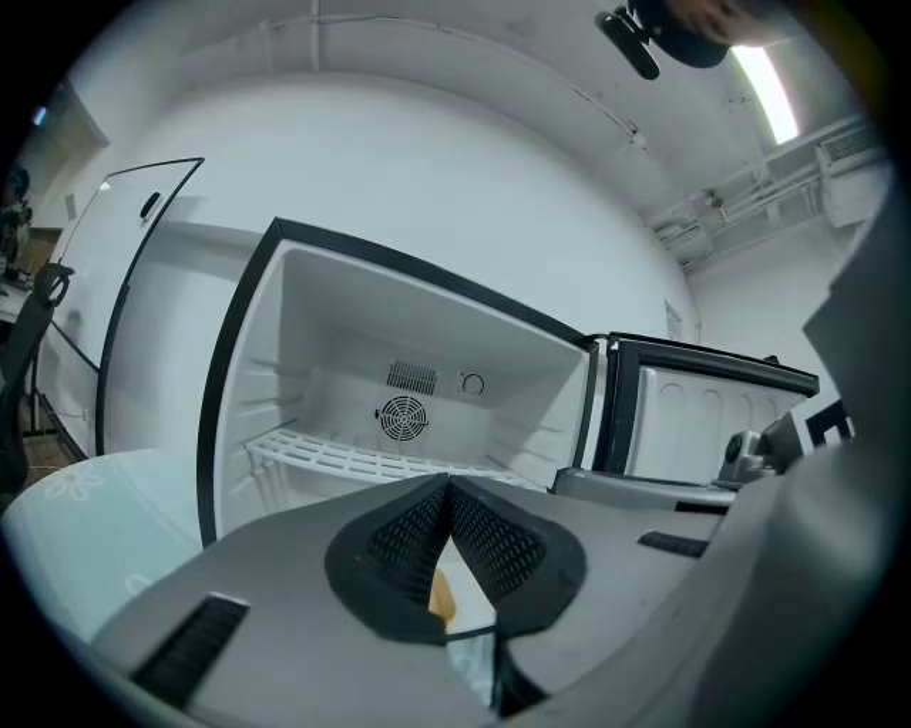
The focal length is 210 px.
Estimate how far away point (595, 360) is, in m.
0.263
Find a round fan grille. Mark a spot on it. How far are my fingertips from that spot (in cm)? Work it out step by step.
Where the fingertips would meet: at (470, 463), depth ≈ 11.0 cm
Round fan grille: at (402, 418), depth ≈ 37.0 cm
Forward = object depth − fingertip depth = 37.0 − 11.0 = 26.0 cm
Right of the fingertips ≈ -10.4 cm
Down from the fingertips ≈ 4.3 cm
Total distance = √(forward² + right² + down²) = √(26.0² + (-10.4)² + 4.3²) = 28.3 cm
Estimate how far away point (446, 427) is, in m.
0.399
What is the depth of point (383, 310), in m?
0.252
